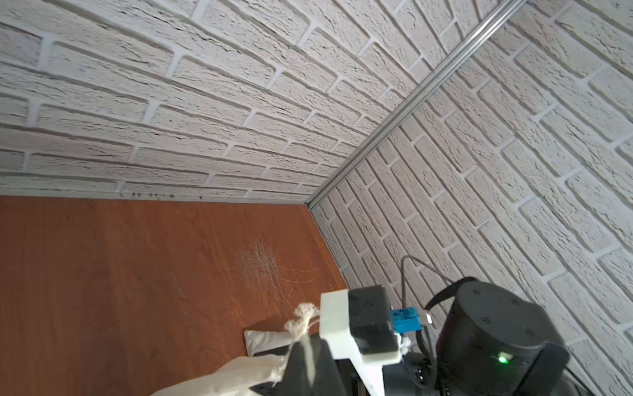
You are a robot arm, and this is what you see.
From the viewpoint of this shot, is the spot at pixel x=312, y=118 under 110 centimetres away? True or false?
Answer: True.
Of the two, the spot at pixel x=417, y=257 and the spot at pixel x=535, y=181, which one is farther back? Answer in a sentence.
Answer: The spot at pixel x=417, y=257 is more distant.
Range to the spot at pixel x=380, y=30? Answer in a sentence.
Answer: It's about 54.2 centimetres away.
